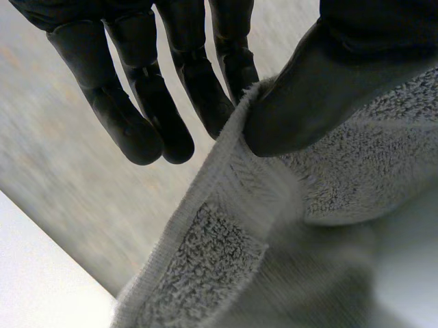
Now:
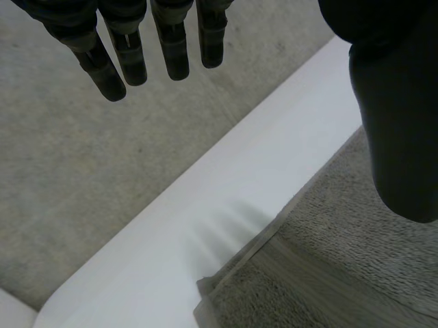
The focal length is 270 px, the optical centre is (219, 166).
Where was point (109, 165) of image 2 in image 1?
[170, 187]
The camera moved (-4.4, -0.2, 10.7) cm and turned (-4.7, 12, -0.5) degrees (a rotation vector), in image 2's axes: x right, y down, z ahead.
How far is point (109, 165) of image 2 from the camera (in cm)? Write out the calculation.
Match in image 1: (170, 187)
Lens distortion: small
With the camera's turn undone = (170, 187) rotated by (4.7, -12, 0.5) degrees = (108, 165)
Disparity in x = 108 − 109 = -1 px, too small to triangulate
Estimated depth ≈ 53.9 cm
